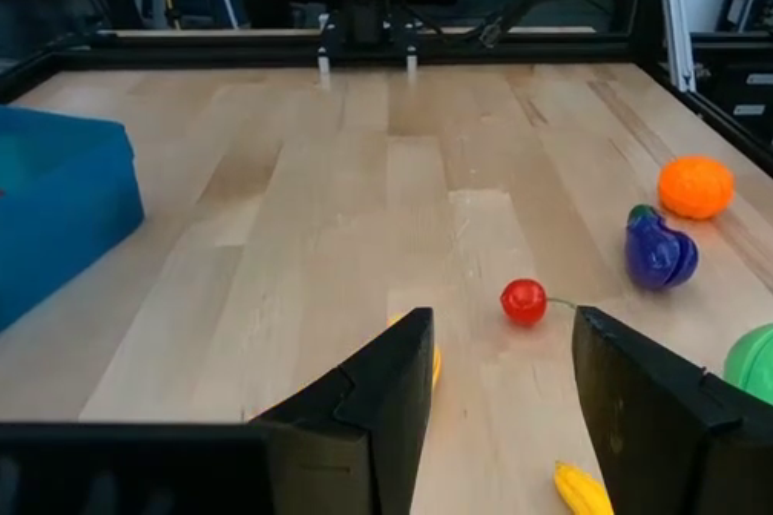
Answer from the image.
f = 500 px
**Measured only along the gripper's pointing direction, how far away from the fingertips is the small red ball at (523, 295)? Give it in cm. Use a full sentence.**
The approach-axis offset between the TCP and the small red ball at (523, 295) is 14.4 centimeters.

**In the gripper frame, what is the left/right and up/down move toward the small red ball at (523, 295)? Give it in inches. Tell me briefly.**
You'd move 0.9 inches right and 2.4 inches down.

